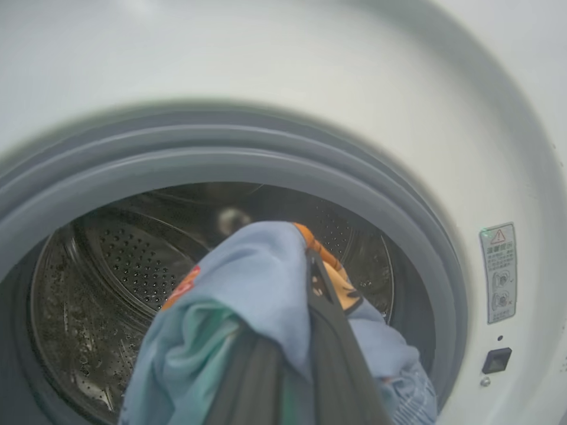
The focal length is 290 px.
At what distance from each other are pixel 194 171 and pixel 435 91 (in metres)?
0.11

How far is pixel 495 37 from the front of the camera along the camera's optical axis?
0.11m

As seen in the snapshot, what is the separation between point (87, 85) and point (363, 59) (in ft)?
0.34

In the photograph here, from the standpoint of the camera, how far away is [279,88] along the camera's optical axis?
0.11 metres

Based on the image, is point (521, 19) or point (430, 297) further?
point (430, 297)

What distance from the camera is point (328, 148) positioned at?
12.5 cm

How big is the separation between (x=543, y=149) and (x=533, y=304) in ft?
0.39

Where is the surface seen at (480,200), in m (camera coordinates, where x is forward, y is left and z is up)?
(0.155, -0.109, 0.007)

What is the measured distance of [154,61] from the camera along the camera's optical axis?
10.2 centimetres

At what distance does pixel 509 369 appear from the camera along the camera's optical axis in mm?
215

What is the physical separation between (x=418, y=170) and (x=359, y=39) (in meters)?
0.07

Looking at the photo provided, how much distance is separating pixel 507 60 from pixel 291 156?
102 mm

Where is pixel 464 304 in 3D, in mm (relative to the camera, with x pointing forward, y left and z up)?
(180, -115, -59)

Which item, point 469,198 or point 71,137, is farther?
point 469,198

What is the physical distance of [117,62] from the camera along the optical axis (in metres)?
0.10

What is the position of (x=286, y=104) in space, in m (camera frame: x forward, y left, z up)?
(0.117, -0.001, 0.043)

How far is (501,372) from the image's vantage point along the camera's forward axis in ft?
0.71

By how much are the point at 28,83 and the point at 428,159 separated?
162 millimetres

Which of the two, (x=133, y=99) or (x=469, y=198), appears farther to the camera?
(x=469, y=198)

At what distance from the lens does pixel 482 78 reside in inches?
4.92

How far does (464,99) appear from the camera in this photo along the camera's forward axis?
13.0 centimetres
